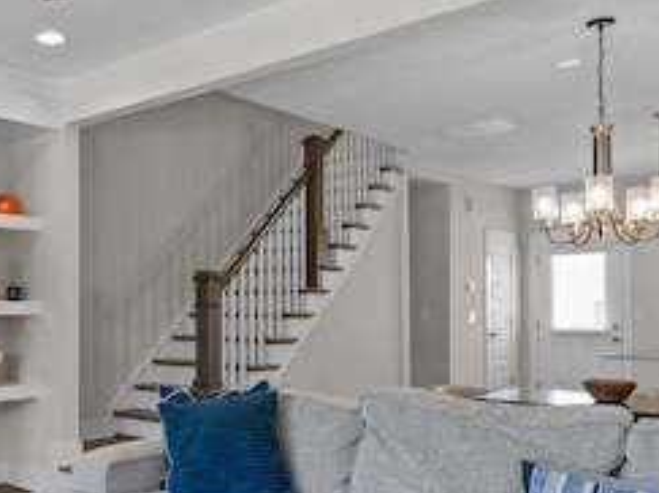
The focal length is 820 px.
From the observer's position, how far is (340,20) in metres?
3.89

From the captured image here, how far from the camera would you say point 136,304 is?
604 centimetres

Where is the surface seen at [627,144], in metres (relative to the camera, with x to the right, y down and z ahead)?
(2.52, -0.86, 8.01)

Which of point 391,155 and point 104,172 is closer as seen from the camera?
point 104,172

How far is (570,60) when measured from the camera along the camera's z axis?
17.4 feet

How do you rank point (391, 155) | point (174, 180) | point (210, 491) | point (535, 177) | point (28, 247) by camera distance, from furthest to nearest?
1. point (535, 177)
2. point (391, 155)
3. point (174, 180)
4. point (28, 247)
5. point (210, 491)

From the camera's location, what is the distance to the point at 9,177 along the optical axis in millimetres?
5152

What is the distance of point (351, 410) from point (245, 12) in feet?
6.90

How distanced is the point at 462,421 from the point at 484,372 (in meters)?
6.78

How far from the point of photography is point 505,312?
33.0ft

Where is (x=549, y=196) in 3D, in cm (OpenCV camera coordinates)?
(121, -27, 513)

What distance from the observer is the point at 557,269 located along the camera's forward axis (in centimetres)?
1021

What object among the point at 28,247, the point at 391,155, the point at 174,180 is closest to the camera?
the point at 28,247

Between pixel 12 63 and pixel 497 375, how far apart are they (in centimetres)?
698

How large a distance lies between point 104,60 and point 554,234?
6456 millimetres

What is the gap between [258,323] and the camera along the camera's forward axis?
239 inches

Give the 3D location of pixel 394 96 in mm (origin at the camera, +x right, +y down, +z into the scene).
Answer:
(397, -1031, 6011)

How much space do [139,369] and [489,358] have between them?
485cm

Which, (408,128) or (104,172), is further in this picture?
(408,128)

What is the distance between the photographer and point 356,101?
613 cm

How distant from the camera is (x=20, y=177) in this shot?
201 inches

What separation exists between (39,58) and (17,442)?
2454 millimetres

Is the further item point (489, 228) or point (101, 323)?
point (489, 228)
